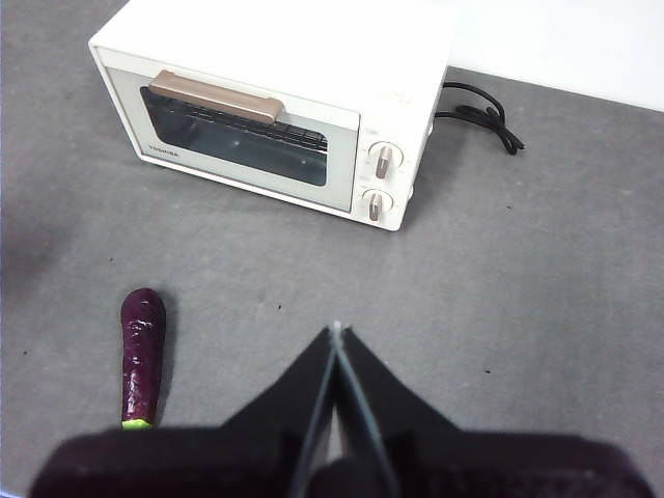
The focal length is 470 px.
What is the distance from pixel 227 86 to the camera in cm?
47.5

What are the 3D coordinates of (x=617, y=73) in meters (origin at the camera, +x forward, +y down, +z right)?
(0.759, -0.283, 0.449)

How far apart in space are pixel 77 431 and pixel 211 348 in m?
0.15

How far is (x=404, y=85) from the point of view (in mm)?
470

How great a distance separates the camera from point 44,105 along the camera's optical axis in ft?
2.33

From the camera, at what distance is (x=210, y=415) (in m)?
0.48

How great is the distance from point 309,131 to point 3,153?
1.523 feet

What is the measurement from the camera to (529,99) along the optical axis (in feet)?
2.60

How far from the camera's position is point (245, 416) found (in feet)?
0.27

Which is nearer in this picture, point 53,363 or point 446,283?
point 53,363

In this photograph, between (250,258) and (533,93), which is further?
(533,93)

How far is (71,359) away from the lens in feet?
1.66

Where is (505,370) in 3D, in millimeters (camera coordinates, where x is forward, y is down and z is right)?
(531, 139, 187)

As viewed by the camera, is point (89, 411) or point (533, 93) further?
point (533, 93)

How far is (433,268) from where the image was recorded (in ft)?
1.97

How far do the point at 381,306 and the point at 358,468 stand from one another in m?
0.47

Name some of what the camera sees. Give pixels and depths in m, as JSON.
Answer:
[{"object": "oven", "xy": [281, 104], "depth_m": 0.471}, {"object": "eggplant", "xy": [141, 356], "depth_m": 0.479}]

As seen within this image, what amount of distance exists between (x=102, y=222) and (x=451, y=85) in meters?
0.58
